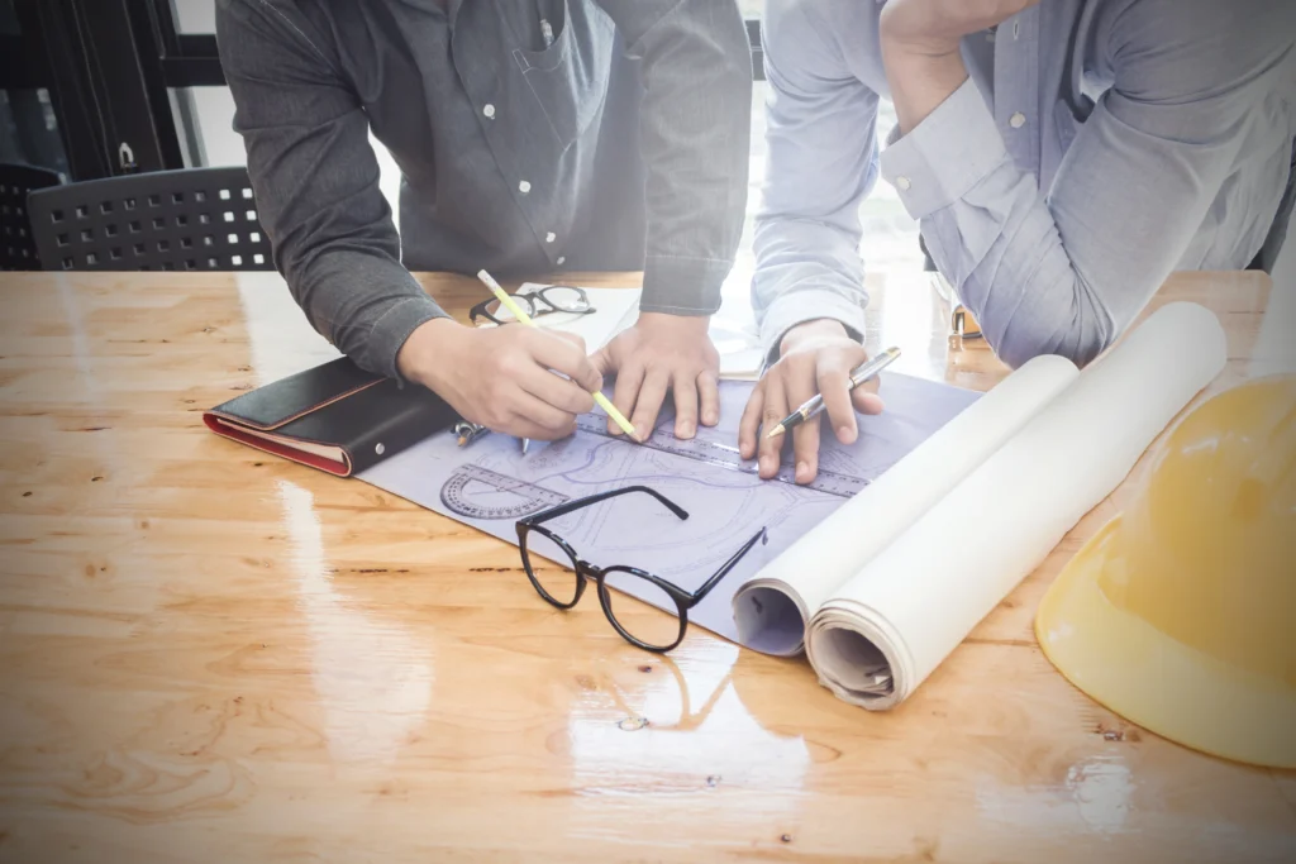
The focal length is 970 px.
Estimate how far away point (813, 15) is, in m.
1.046
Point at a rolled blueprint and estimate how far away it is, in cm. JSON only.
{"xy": [1009, 514], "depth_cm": 65.7}
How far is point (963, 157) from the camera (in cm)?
89.8
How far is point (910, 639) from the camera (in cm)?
57.2
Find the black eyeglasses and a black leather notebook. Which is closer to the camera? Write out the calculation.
Black eyeglasses: at (618, 607), depth ≈ 68.7 cm
Black leather notebook: at (332, 418), depth ≈ 89.2 cm
Depths: 68.7 < 89.2
Closer: black eyeglasses
